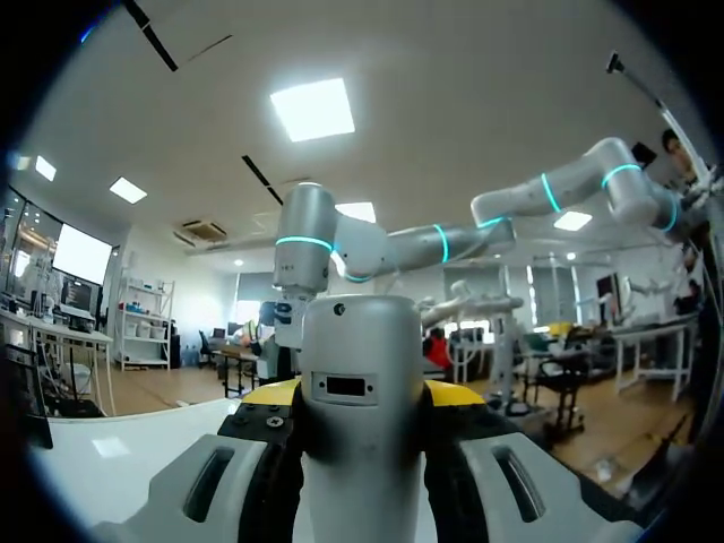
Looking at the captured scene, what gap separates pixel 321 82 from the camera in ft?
4.145

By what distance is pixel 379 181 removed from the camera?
2598mm

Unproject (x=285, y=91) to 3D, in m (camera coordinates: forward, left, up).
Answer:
(1.296, 0.611, 1.409)

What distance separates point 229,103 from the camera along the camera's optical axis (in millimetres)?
1329

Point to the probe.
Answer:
(362, 396)

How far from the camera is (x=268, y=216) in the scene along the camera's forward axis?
3.303m

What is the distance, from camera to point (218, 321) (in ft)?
17.279

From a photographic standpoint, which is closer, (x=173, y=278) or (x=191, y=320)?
(x=173, y=278)

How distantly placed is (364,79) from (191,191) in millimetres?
2572

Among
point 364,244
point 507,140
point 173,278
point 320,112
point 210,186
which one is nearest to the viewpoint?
point 364,244

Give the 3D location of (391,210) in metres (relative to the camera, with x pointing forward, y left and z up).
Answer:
(3.247, -0.340, 0.964)

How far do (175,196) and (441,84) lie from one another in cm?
344.6

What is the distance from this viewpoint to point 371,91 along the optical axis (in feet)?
4.680

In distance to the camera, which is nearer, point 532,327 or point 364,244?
point 364,244

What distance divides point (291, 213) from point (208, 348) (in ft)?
18.151

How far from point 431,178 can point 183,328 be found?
556.2 cm

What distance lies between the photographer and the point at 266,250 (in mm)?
4312

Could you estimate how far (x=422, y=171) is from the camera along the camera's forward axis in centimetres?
239.3
